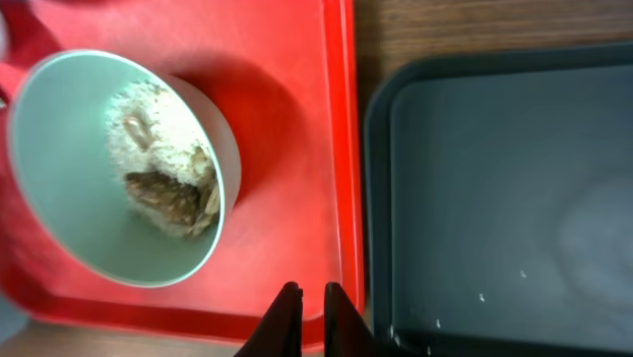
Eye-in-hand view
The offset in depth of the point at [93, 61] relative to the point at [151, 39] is -28 millimetres.
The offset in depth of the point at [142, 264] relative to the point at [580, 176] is 32 millimetres.
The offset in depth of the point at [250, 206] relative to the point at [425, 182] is 27 millimetres.
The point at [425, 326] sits 198 millimetres from the camera.
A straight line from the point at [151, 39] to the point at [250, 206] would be 107 millimetres long.
